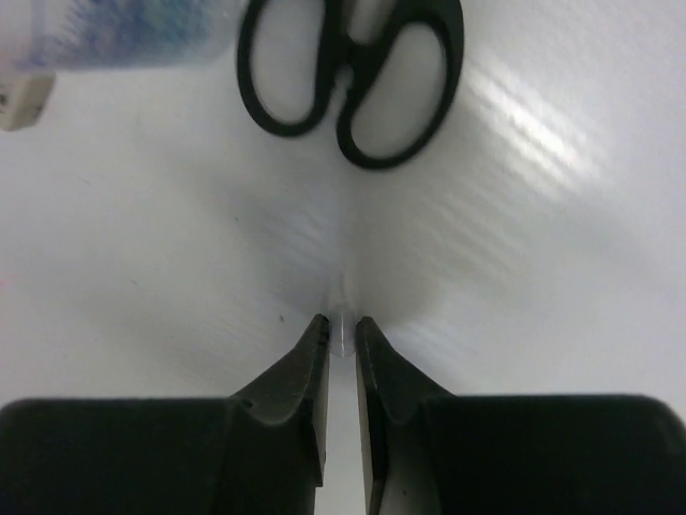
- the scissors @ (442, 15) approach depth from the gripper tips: 3.1 centimeters
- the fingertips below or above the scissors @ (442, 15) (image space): Below
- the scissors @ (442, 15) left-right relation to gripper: Right
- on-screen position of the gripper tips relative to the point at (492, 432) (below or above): Above
